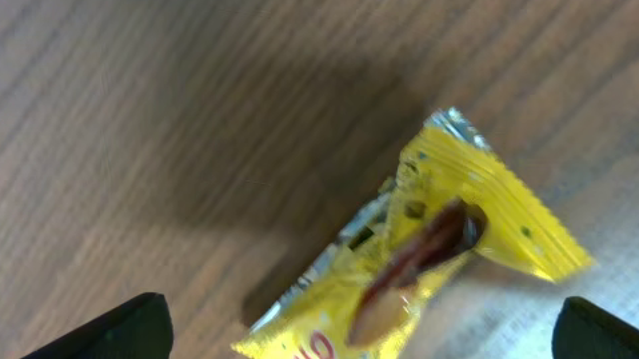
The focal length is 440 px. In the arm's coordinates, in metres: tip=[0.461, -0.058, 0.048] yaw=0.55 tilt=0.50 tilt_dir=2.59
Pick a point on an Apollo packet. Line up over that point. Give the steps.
Apollo packet: at (452, 175)
Spot straight below the gripper: (368, 298)
Error right in the image ≈ 0.020 m
Error up in the image ≈ 0.031 m
Image right, in the arm's axes = (cos(yaw), sin(yaw)) = (cos(0.55), sin(0.55)) = (0.853, 0.523)
Image up, in the arm's axes = (-sin(yaw), cos(yaw)) = (-0.523, 0.853)
Move = error right × image right + error up × image up = 0.020 × (0.853, 0.523) + 0.031 × (-0.523, 0.853) = (0.001, 0.037) m
Goal = tip + move = (0.461, -0.058) + (0.001, 0.037) = (0.462, -0.021) m
Distance to move = √(0.001² + 0.037²) = 0.037 m
Lined up to begin with (within 0.02 m)? 0.037 ≥ 0.02, so no
